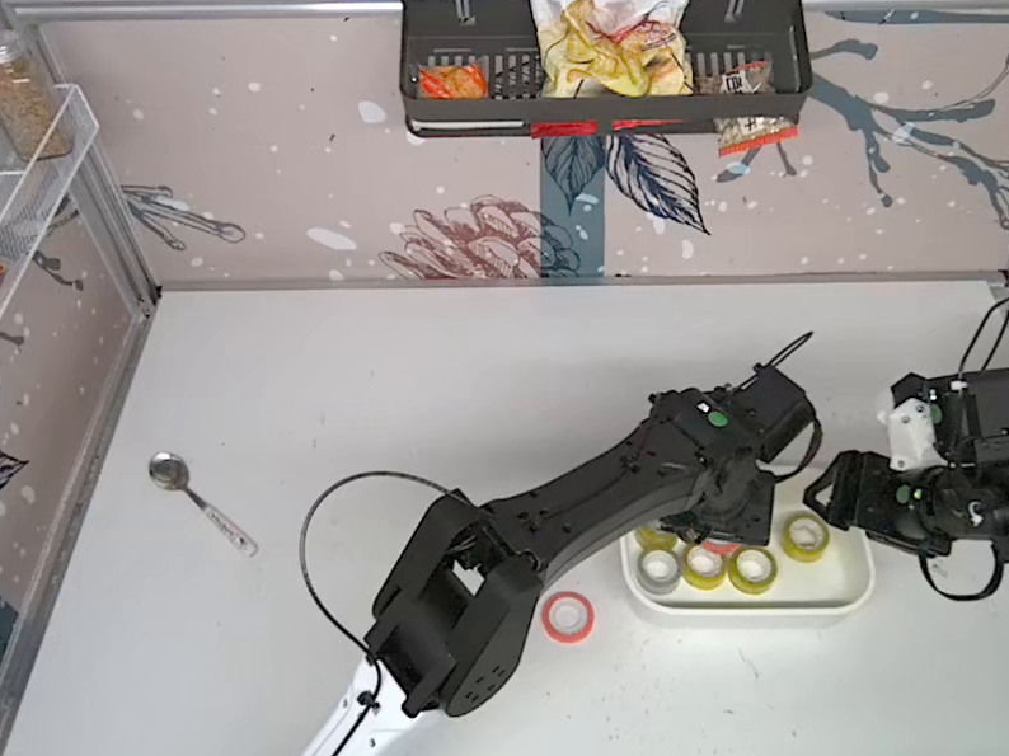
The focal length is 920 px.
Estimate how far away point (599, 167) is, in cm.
116.1
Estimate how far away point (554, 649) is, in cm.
91.8
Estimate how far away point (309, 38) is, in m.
1.020
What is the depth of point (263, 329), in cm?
121.0
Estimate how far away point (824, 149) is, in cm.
115.1
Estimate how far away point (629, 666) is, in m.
0.900
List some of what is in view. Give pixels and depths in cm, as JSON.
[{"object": "clear white core tape roll", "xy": [660, 571], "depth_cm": 95.2}, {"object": "clear spice jar", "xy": [28, 93], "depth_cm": 85.8}, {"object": "small snack packet", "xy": [731, 136], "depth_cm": 91.3}]
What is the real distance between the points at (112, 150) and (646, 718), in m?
0.886
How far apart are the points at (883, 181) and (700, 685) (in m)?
0.681
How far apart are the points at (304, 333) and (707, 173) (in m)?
0.559
